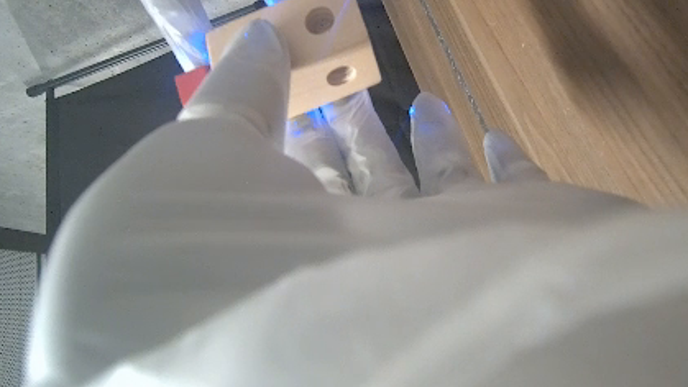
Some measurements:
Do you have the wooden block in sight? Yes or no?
Yes

